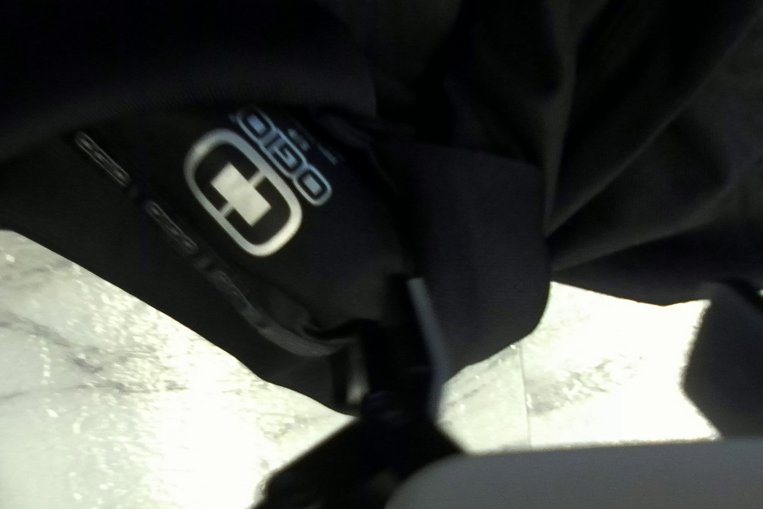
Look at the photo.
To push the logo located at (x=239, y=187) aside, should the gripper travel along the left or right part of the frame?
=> left
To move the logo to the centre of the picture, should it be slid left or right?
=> right
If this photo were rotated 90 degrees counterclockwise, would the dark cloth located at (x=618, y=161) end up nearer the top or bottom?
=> top
